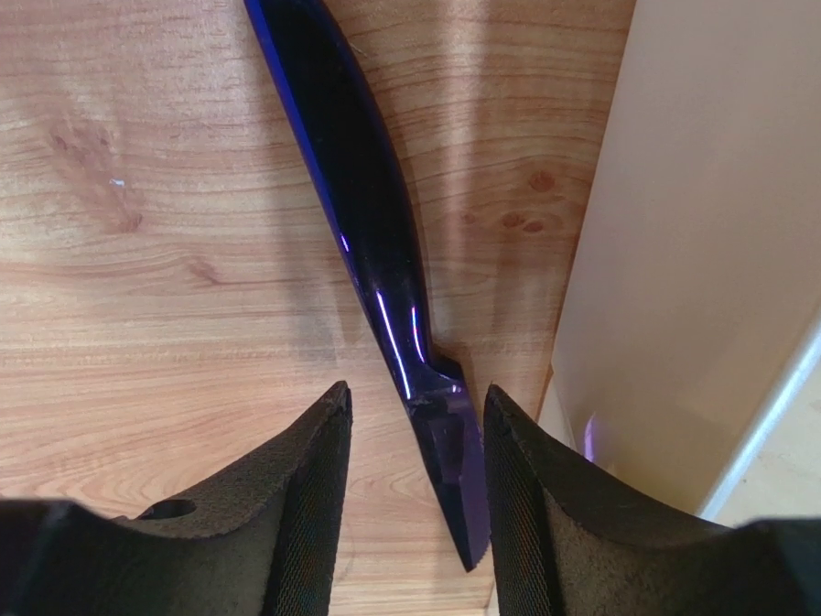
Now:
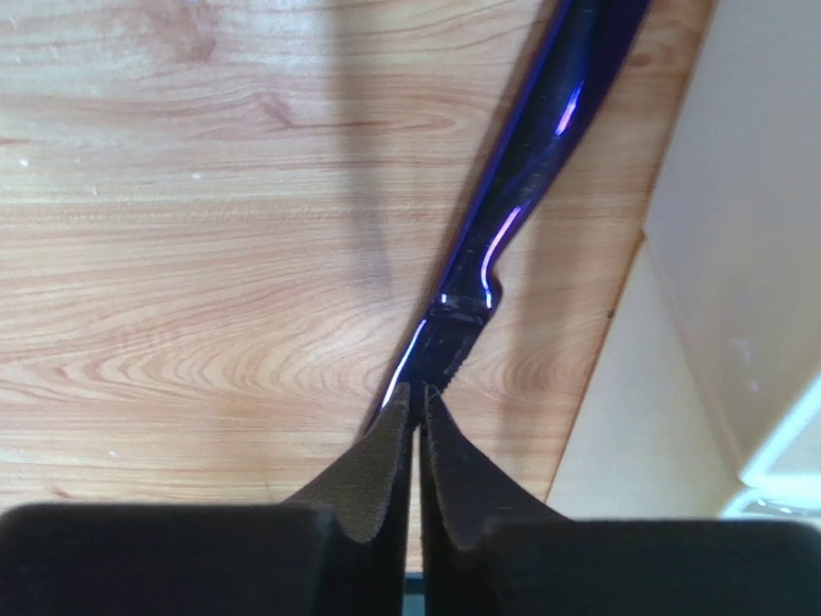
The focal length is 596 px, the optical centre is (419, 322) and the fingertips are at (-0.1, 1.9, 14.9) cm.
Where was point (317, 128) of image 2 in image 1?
[241, 285]
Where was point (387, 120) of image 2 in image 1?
[308, 277]
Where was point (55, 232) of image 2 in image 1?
out of view
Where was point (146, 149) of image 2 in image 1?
[80, 304]
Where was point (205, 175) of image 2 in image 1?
[137, 324]
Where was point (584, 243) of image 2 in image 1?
[502, 372]
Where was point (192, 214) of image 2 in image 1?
[126, 356]
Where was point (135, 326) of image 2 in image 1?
[73, 452]
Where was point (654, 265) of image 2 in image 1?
[559, 396]
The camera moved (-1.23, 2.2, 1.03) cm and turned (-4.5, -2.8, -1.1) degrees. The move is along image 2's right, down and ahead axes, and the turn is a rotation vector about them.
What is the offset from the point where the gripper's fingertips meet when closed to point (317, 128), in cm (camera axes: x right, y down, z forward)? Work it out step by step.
In image 1: (241, 285)
Lens distortion: small
Without the rotation = (241, 285) rotated by (4.5, 2.8, 1.1) degrees = (272, 235)
Disparity in y = 235 − 128 = 107 px
Pixels from centre = 235 − 322 = -87 px
Depth = (focal length × move down − pixels from centre × move ahead) / disparity = (596 × 2.2 − (-87) × 1.03) / 107 = (1311.2 − (-89.61)) / 107 = 1400.81 / 107 = 13.1 cm
Right of the camera = (x − centre x) × depth / focal length = (317 − 419) × 13.1 / 596 = -2.2 cm
Down from the camera = (y − centre y) × depth / focal length = (128 − 322) × 13.1 / 596 = -4.3 cm
Offset = (right, down, depth) − fingertips = (-2.2, -4.3, 13.1) − (-0.1, 1.9, 14.9) = (-2.1, -6.2, -1.8) cm
Would the fingertips close on that exact spot? no
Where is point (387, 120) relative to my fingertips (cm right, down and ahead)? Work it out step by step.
In image 1: (308, 277)
Lens distortion: small
Without the rotation = (308, 277) rotated by (4.5, 2.8, 1.1) degrees = (338, 228)
Disparity in y = 228 − 120 = 108 px
Pixels from centre = 228 − 322 = -94 px
Depth = (focal length × move down − pixels from centre × move ahead) / disparity = (596 × 2.2 − (-94) × 1.03) / 108 = (1311.2 − (-96.82)) / 108 = 1408.02 / 108 = 13.0 cm
Right of the camera = (x − centre x) × depth / focal length = (387 − 419) × 13.0 / 596 = -0.7 cm
Down from the camera = (y − centre y) × depth / focal length = (120 − 322) × 13.0 / 596 = -4.4 cm
Offset = (right, down, depth) − fingertips = (-0.7, -4.4, 13.0) − (-0.1, 1.9, 14.9) = (-0.6, -6.3, -1.9) cm
Would the fingertips close on that exact spot? no
